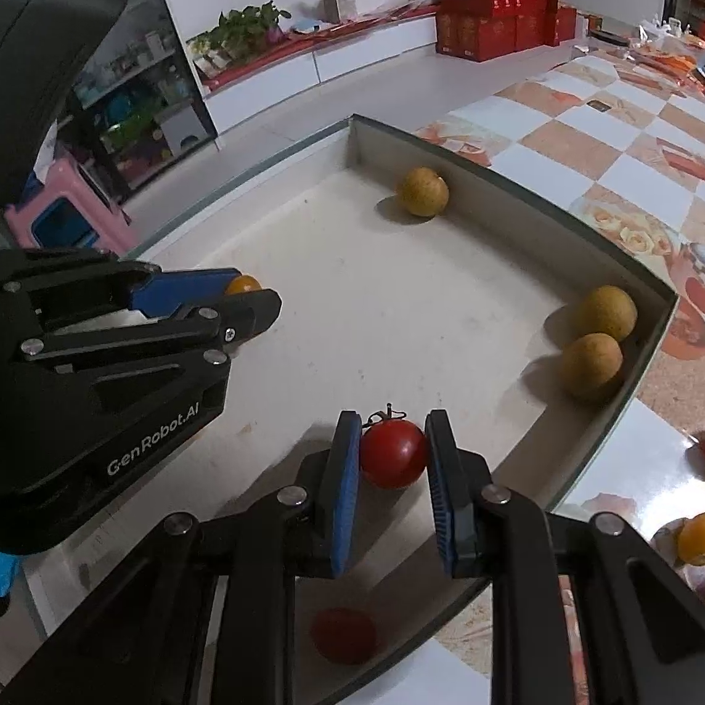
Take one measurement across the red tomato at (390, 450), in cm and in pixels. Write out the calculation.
Physical span ≈ 2.2 cm
Opposite edges: (364, 476), (416, 425)
Span in pixels = √((416 - 364)² + (476 - 425)²) = 73 px
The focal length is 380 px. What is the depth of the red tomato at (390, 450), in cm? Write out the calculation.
Depth = focal length × physical span / span in pixels = 380 × 2.2 / 73 = 11.5 cm
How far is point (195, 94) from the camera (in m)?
1.148
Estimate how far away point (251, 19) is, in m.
1.161
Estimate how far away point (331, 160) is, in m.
0.218
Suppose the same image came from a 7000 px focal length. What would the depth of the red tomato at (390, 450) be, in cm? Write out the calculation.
Depth = focal length × physical span / span in pixels = 7000 × 2.2 / 73 = 211.0 cm
